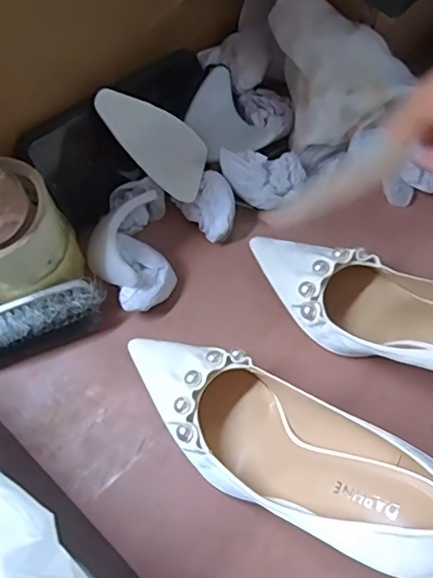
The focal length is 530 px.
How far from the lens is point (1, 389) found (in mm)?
401

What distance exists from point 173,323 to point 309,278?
11.5cm

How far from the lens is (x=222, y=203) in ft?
1.425

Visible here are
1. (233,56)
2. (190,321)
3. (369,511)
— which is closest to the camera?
(369,511)

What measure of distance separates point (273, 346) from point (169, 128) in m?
0.200

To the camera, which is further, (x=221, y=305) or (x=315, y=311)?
(x=221, y=305)

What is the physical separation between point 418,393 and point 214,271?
185 millimetres

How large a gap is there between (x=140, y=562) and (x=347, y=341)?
20.2cm

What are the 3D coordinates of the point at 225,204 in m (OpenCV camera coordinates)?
(0.007, -0.068, 0.434)

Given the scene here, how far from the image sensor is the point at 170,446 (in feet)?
1.227

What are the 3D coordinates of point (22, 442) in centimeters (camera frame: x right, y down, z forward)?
(-14.0, 11.1, 38.3)

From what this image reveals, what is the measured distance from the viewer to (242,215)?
18.07 inches

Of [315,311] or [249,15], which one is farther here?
[249,15]

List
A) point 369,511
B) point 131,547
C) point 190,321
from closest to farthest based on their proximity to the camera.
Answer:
point 369,511 → point 131,547 → point 190,321

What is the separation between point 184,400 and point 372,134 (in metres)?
0.281

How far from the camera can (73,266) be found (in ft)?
1.361

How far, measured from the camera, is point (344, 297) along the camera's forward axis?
42.0 cm

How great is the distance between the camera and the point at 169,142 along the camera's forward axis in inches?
17.36

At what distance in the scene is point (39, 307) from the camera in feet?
1.278

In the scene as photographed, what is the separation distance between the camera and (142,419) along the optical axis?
0.386 metres

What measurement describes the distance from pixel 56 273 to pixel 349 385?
0.231 metres

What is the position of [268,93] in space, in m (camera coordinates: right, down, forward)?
(0.048, -0.176, 0.490)

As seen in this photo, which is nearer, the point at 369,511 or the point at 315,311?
the point at 369,511
